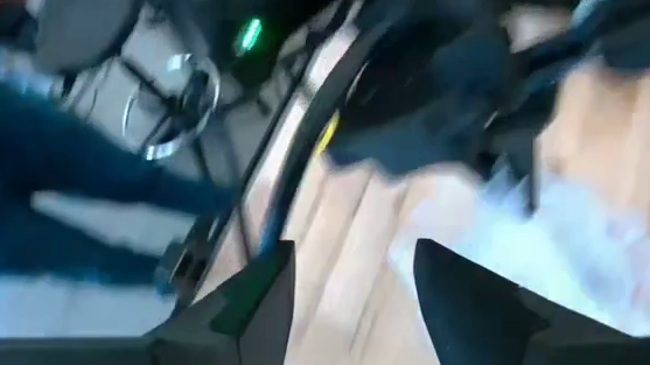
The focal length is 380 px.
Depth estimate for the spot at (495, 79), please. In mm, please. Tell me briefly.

The spot at (495, 79) has a depth from the camera of 147 millimeters.

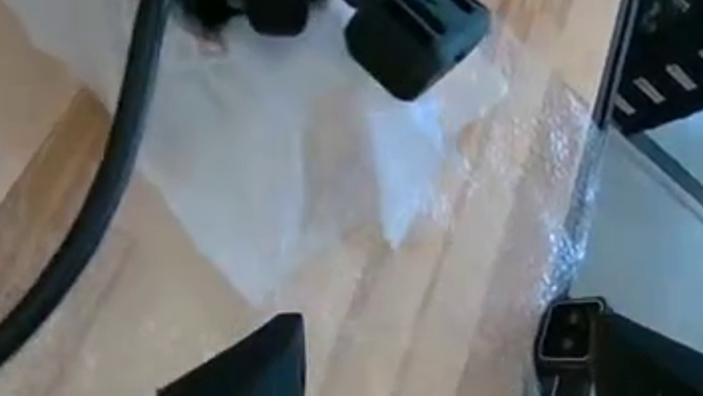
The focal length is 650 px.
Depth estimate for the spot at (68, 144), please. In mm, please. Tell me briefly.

The spot at (68, 144) has a depth from the camera of 318 millimeters.

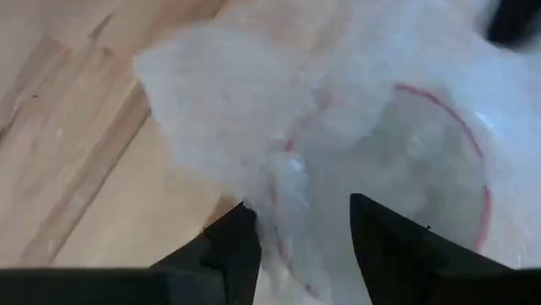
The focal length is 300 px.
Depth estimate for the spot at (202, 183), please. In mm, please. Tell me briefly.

The spot at (202, 183) has a depth from the camera of 207 millimeters.

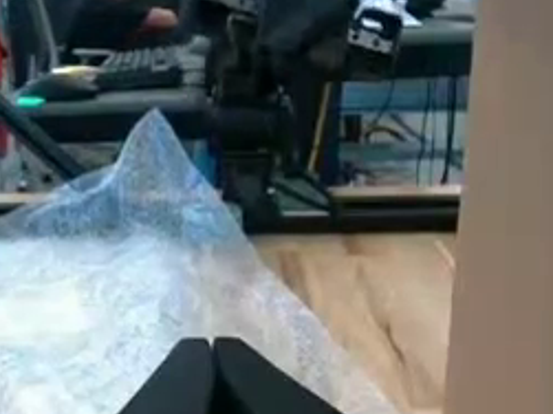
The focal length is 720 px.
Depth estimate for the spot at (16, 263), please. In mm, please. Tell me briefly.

The spot at (16, 263) has a depth from the camera of 632 millimeters.

